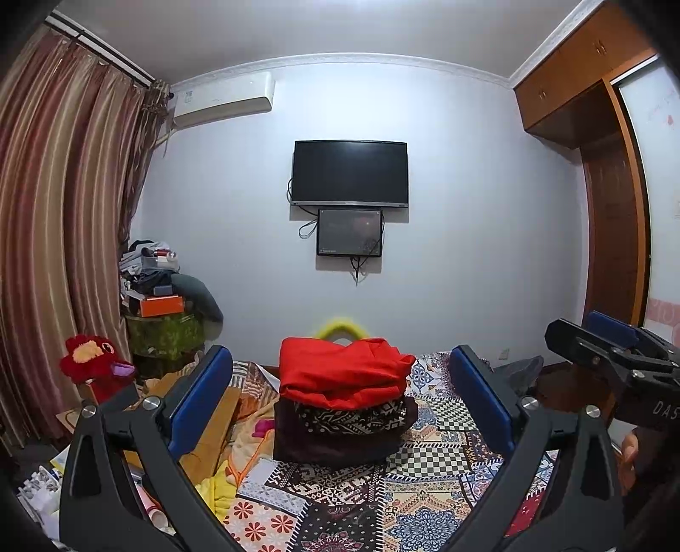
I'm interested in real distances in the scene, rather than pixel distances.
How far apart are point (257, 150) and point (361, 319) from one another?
132.0 centimetres

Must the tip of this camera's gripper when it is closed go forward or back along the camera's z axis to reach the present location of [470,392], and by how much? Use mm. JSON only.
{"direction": "back", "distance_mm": 36}

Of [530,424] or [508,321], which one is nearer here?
[530,424]

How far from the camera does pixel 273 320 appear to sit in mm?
1663

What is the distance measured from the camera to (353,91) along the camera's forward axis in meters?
1.49

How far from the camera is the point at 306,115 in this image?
1.52 meters

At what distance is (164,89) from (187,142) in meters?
0.60

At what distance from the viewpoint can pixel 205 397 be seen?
3.55 inches

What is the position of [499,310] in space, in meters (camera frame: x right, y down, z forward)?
(1.129, 0.260, 1.600)

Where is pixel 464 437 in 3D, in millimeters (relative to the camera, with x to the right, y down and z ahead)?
(316, 416, 512)

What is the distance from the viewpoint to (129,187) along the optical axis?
1340 mm

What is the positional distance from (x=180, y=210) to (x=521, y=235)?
8.118 ft

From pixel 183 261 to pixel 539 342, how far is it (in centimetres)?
283.0

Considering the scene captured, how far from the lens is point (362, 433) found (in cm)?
39.9

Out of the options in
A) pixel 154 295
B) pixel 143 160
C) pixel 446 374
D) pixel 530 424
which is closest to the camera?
pixel 530 424

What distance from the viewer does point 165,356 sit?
4.117 feet

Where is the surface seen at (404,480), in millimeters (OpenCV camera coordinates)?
(132, 424, 397)

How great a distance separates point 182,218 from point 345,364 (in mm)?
1742

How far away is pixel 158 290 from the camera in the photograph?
1210mm

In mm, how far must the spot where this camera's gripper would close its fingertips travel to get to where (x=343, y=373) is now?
299

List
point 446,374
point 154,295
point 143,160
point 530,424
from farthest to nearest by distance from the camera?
point 143,160
point 154,295
point 446,374
point 530,424

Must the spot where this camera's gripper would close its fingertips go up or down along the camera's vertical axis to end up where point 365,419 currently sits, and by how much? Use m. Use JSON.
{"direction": "down", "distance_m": 0.219}

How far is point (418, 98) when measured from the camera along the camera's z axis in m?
1.48

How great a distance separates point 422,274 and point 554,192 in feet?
4.48

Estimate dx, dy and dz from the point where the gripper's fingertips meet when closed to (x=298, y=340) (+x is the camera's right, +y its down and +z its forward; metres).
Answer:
(-0.089, 0.106, 0.404)

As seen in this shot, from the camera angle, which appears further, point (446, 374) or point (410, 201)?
point (410, 201)

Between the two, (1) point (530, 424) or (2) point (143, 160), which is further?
(2) point (143, 160)
